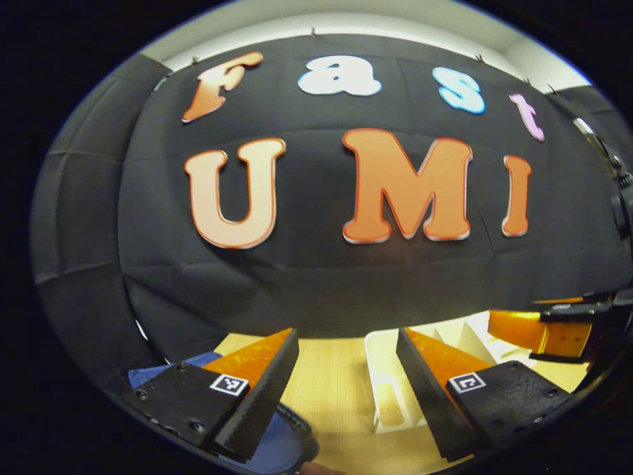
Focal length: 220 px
Question: Seen from the camera, which is farther off, the wooden table seen at (331, 389) or the spot at (508, 225)?
[A] the spot at (508, 225)
[B] the wooden table seen at (331, 389)
Answer: [A] the spot at (508, 225)

Question: Is the spot at (214, 301) further back in the scene than the spot at (383, 190)?
[A] Yes
[B] No
Answer: [A] Yes

Question: Checking: how far is the spot at (294, 239) from my camera right now?
[A] 10.8 inches
[B] 15.3 inches
[C] 21.6 inches
[D] 7.7 inches
Answer: [C] 21.6 inches

Question: Is it the spot at (349, 175) or the spot at (196, 221) that's closer to the camera?
[A] the spot at (349, 175)
[B] the spot at (196, 221)
Answer: [A] the spot at (349, 175)

Question: Straight-line distance, the wooden table seen at (331, 389) to the spot at (508, 225)?
[A] 29.5 inches
[B] 18.9 inches
Answer: [A] 29.5 inches

Question: Let me know the depth of the spot at (512, 307).
[A] 87.1 inches
[B] 9.9 inches
[C] 20.5 inches
[D] 42.2 inches
Answer: [C] 20.5 inches

Question: What's the distance between the spot at (349, 175) and the spot at (383, 190)?
[A] 5.8 inches
[B] 3.6 inches
Answer: [B] 3.6 inches

Question: I'm wondering how far the spot at (512, 307) is from the spot at (294, 239).
[A] 14.8 inches
[B] 22.7 inches
[C] 34.9 inches
Answer: [C] 34.9 inches

